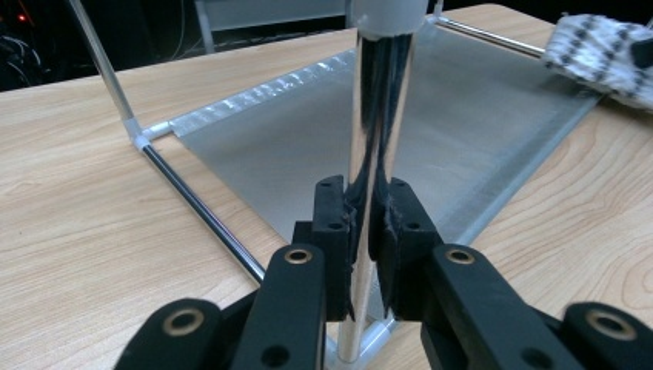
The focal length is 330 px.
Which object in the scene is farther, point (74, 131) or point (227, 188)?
point (74, 131)

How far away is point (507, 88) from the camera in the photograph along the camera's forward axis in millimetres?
383

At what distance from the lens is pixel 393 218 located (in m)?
0.085

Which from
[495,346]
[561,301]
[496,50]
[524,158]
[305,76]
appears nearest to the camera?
[495,346]

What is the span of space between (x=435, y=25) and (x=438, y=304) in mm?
554

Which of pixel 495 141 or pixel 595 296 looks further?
pixel 495 141

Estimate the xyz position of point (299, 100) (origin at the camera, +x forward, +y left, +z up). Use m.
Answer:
(0.353, 0.027, 0.088)

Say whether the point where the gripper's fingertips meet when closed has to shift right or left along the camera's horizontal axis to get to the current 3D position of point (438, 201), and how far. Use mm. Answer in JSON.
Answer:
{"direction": "right", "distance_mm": 76}

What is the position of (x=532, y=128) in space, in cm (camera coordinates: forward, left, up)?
(32.6, -20.4, 5.5)

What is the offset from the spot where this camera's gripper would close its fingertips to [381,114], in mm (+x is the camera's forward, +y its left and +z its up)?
(-37, -2, 22)

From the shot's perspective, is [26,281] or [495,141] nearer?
[26,281]

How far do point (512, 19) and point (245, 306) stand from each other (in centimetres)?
66.4

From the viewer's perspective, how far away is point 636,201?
26.2cm

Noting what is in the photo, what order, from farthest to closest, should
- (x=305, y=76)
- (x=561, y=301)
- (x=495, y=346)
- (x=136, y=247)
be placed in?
(x=305, y=76)
(x=136, y=247)
(x=561, y=301)
(x=495, y=346)

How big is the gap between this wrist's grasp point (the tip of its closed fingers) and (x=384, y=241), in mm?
25

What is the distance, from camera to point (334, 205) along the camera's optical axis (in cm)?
8.9

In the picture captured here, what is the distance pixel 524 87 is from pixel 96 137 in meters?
0.457

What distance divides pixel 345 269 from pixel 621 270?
0.774ft

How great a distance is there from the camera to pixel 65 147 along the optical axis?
0.291 meters

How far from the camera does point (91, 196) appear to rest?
0.825 feet

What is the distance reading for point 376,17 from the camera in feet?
0.209

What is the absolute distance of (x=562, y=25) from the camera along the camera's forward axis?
349 millimetres

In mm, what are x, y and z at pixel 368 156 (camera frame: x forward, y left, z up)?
(82, -11, 7)

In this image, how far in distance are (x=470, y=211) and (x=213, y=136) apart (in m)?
0.228

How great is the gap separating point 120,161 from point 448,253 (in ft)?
0.957

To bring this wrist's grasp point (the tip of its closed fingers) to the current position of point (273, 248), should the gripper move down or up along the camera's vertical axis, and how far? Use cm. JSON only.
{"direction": "down", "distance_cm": 3.6}

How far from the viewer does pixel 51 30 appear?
1.356 m
